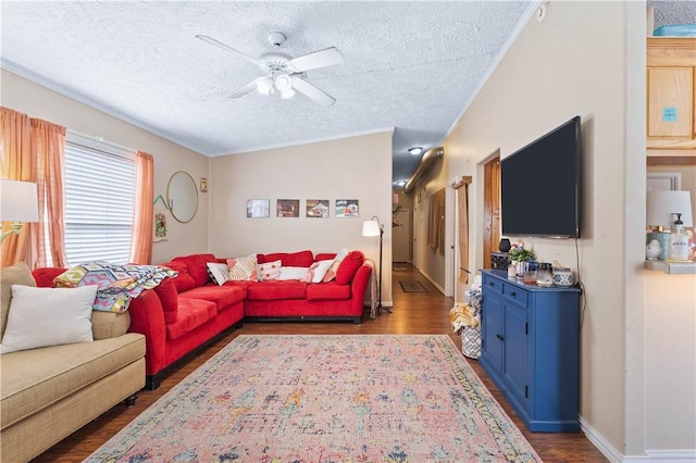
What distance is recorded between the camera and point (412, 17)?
2.31 m

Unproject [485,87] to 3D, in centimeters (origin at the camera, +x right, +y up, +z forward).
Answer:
(157, 165, 350)

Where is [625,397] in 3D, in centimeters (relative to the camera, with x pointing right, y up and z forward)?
(141, -84, 155)

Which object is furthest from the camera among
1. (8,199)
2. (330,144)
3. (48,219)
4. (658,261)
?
(330,144)

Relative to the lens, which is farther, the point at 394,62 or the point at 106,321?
the point at 394,62

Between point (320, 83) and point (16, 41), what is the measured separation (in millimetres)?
2321

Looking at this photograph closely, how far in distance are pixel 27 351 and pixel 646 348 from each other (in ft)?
11.5

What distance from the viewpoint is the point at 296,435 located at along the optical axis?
1841mm

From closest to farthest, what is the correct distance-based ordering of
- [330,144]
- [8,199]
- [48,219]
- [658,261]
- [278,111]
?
[658,261] → [8,199] → [48,219] → [278,111] → [330,144]

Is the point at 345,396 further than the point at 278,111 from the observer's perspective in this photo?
No

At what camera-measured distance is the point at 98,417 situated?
205 centimetres

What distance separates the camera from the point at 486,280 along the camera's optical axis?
107 inches

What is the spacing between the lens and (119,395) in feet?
6.66

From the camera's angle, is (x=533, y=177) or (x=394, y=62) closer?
(x=533, y=177)

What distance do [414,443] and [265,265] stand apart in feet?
11.1

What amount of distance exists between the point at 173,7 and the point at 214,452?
2729mm

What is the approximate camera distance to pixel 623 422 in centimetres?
156

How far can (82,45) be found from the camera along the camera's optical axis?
88.7 inches

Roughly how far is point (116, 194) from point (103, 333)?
1.94 m

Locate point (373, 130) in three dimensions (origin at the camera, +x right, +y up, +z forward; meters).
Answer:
(0.42, 1.64, 4.98)

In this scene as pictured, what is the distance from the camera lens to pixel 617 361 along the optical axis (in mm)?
1605

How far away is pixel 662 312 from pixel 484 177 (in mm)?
2622

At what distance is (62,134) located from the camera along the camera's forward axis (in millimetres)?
2736
